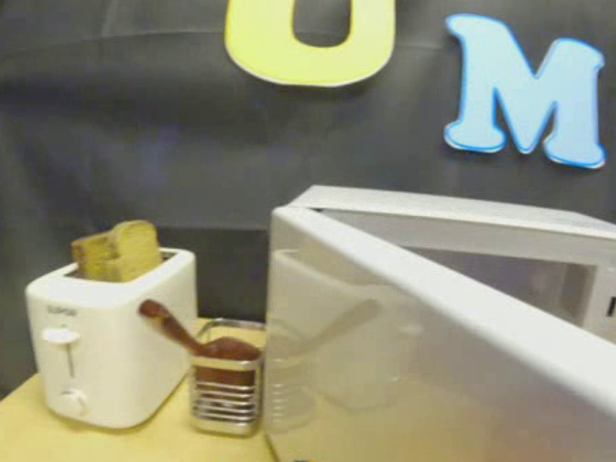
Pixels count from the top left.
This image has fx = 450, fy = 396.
Estimate the distance that separates the microwave door located at (507,387) and the surface at (465,85). [centimetres] Digits only.
Answer:
74.8
Give me the range from the camera to the surface at (112,208). [centimetres] Digits only.
Answer:
74.3
Which is further into the scene, the microwave door located at (507,387) or the surface at (310,129)?
Answer:
surface at (310,129)
Estimate how far from the lens the surface at (465,85) is. [centimetres] Digits only.
Answer:
73.8
Say the depth of the surface at (152,243). [centimetres] Digits only.
Answer:
53.2
